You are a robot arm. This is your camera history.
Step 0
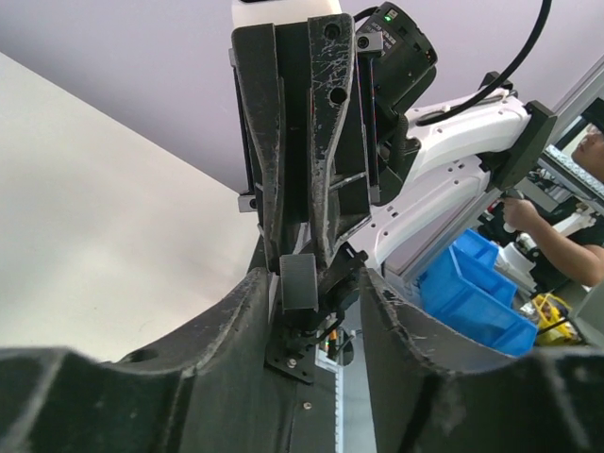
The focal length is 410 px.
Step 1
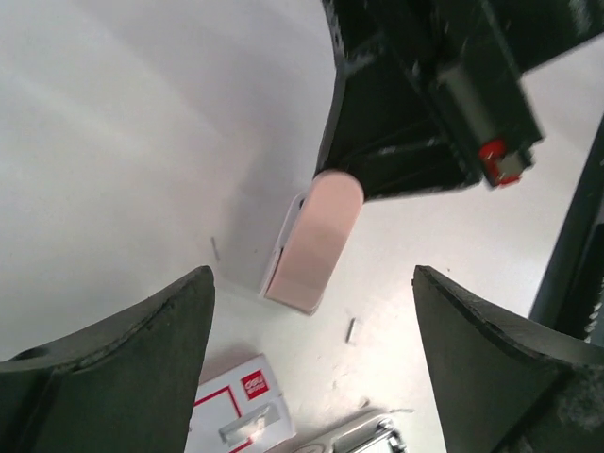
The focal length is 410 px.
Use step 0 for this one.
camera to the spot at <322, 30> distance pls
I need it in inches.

7.4

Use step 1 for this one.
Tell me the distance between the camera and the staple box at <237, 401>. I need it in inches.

7.0

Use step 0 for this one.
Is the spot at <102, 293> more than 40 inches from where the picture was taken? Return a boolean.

False

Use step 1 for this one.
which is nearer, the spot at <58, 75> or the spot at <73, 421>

spot at <73, 421>

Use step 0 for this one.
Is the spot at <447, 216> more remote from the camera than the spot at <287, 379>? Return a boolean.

True

